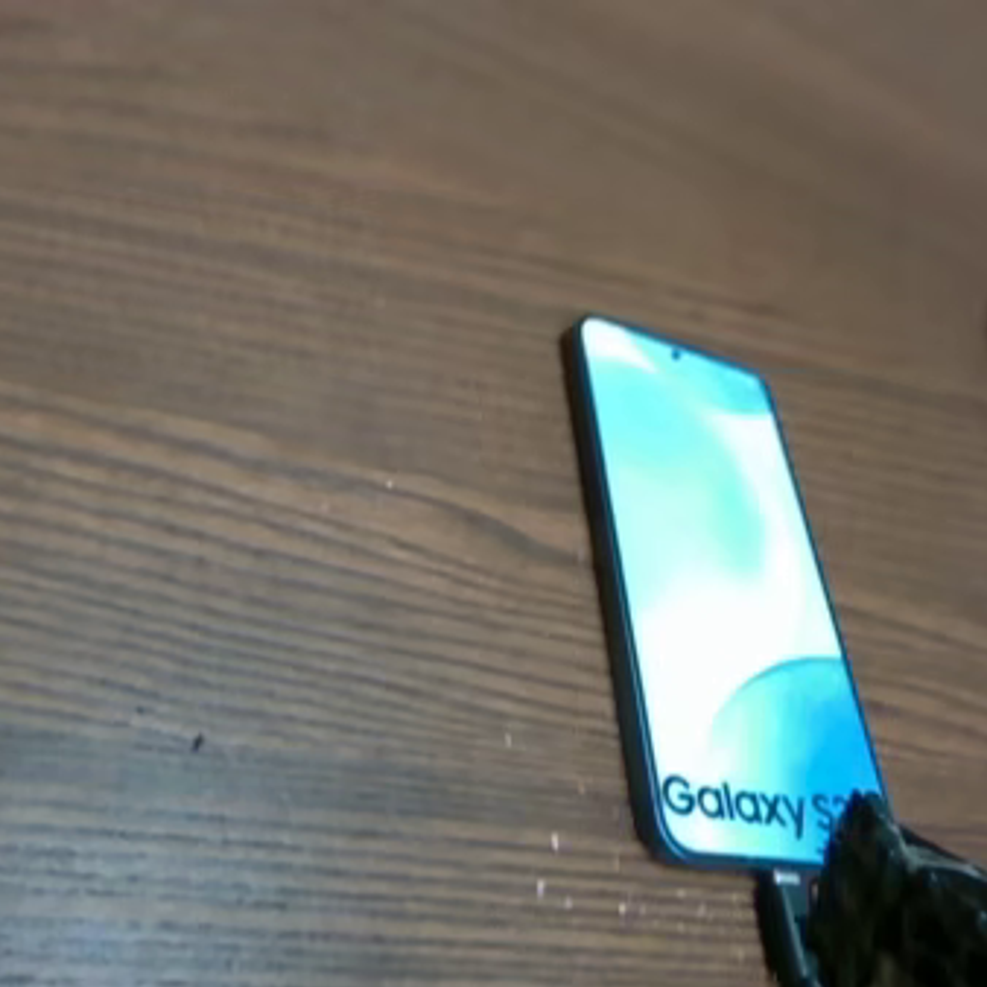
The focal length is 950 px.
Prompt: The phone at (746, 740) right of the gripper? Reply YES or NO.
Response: YES

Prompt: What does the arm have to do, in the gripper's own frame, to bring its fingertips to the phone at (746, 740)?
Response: right 8.6 cm, down 7.3 cm and forward 11.0 cm

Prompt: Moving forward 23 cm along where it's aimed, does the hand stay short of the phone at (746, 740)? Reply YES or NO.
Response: NO

